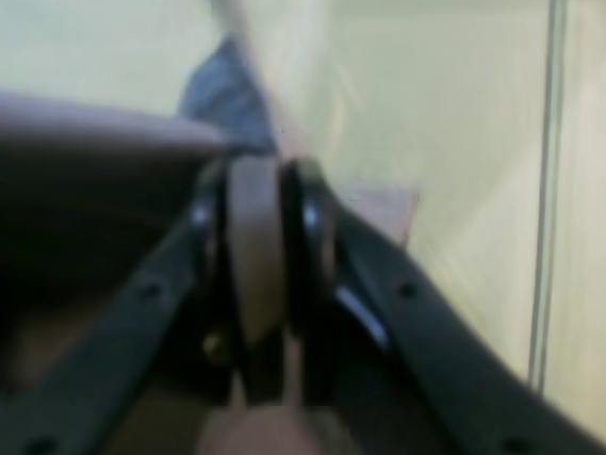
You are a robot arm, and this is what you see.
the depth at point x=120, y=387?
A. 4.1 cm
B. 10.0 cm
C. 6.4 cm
C. 6.4 cm
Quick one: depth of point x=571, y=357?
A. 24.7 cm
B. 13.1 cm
A. 24.7 cm
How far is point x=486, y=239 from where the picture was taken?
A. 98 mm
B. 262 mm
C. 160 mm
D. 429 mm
B. 262 mm
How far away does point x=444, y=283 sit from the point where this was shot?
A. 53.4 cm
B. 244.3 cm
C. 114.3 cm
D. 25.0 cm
D. 25.0 cm
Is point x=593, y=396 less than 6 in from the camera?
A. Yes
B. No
B. No
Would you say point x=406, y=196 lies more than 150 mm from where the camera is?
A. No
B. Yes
B. Yes
